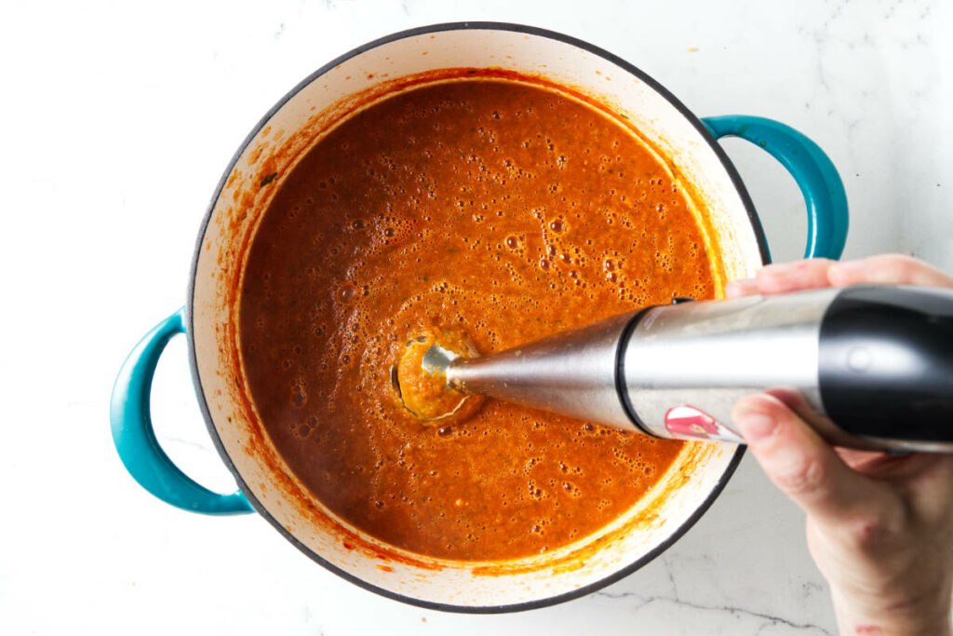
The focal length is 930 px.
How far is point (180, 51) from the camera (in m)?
0.47
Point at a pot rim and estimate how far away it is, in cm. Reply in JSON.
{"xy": [208, 217], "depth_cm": 40.2}
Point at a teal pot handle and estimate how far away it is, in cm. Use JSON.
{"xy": [144, 436], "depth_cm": 40.8}
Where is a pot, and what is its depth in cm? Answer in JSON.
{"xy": [248, 211], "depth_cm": 44.1}
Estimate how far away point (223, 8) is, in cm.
47.3
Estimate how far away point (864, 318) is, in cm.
24.4
